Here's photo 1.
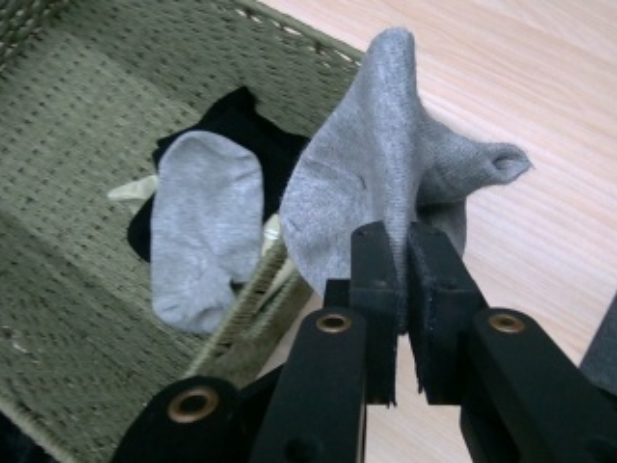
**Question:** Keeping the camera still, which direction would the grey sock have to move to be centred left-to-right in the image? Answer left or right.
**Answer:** right

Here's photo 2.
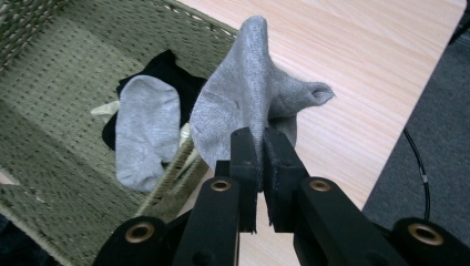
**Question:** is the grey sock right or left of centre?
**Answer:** left

